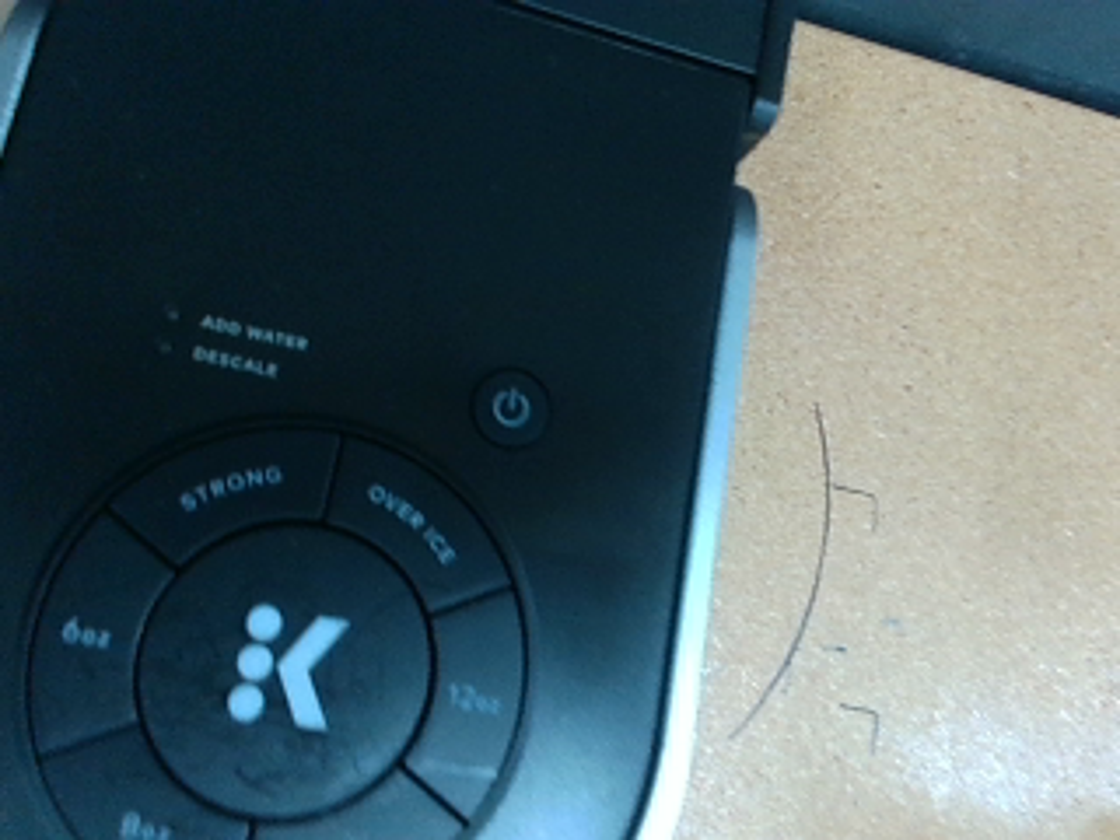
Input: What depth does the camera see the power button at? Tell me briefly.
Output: From the lens, the power button is about 16.2 centimetres away.
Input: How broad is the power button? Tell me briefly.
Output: A gripper closing on the power button needs an opening of about 1.1 centimetres.
